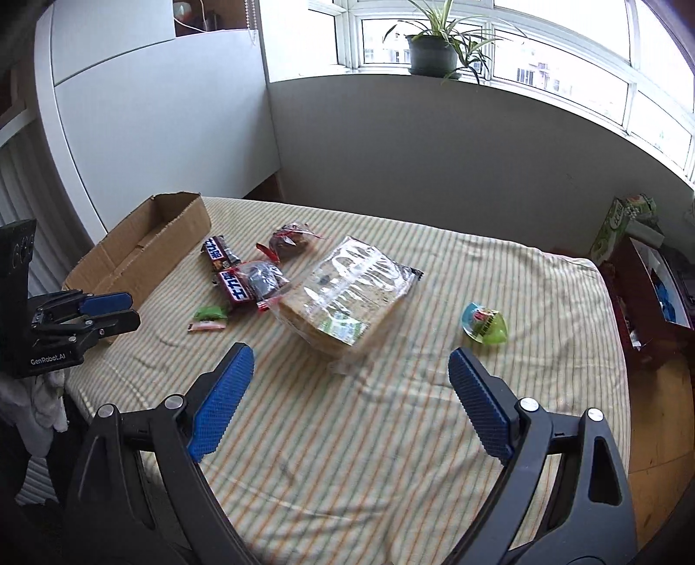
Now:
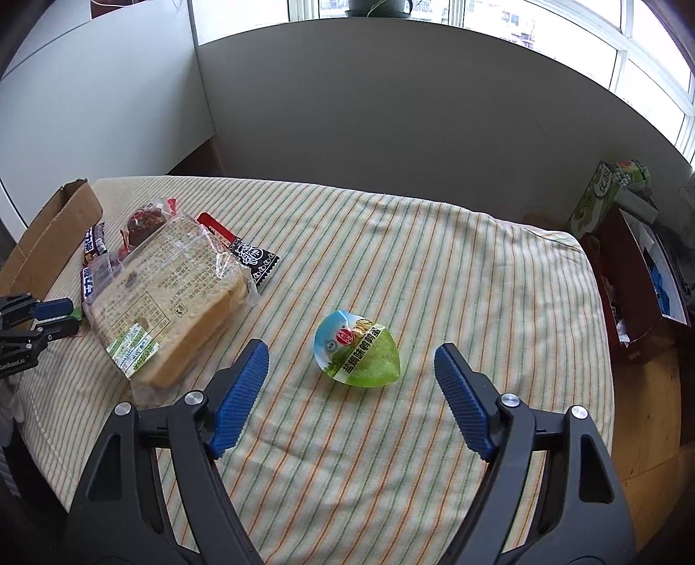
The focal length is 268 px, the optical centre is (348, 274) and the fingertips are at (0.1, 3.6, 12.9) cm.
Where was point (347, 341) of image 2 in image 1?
[481, 318]
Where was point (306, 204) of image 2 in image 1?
[423, 239]
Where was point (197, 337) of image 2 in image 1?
[385, 321]
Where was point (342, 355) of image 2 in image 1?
[479, 326]
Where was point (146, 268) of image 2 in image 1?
[340, 272]
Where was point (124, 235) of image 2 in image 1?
[266, 248]
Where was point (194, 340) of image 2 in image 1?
[383, 323]
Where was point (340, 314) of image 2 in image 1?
[473, 304]
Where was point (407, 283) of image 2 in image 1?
[499, 291]
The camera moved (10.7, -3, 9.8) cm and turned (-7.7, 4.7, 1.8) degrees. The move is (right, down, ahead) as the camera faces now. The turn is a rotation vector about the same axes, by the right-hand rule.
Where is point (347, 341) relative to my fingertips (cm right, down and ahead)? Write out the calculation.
In image 1: (481, 318)
Lens distortion: too large to triangulate
Estimated depth: about 14.2 cm
Right of the camera = (x - centre x) * depth / focal length = (347 - 348) * 14.2 / 268 = -0.1 cm
Down from the camera = (y - centre y) * depth / focal length = (341 - 274) * 14.2 / 268 = 3.5 cm
Offset = (right, down, depth) - fingertips = (-0.1, 3.5, 14.2) - (0.1, 3.6, 12.9) = (-0.2, -0.1, 1.3) cm
Would the fingertips close on that exact spot? maybe
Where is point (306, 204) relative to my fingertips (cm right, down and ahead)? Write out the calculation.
In image 1: (423, 239)
Lens distortion: small
With the camera's turn undone = (423, 239) rotated by (7.7, -4.7, -1.8) degrees = (400, 200)
Shift in x = 400 - 306 = 94 px
Pixels from centre = 400 - 348 = 52 px
Depth = (focal length * move right - pixels from centre * move ahead) / shift = (268 * 10.7 - 52 * 9.8) / 94 = (2867.6 - 509.6) / 94 = 2358 / 94 = 25.1 cm
Right of the camera: about -4.0 cm
Down from the camera: about -6.8 cm
Offset = (right, down, depth) - fingertips = (-4.0, -6.8, 25.1) - (0.1, 3.6, 12.9) = (-4.1, -10.4, 12.2) cm
Would the fingertips close on that exact spot? no
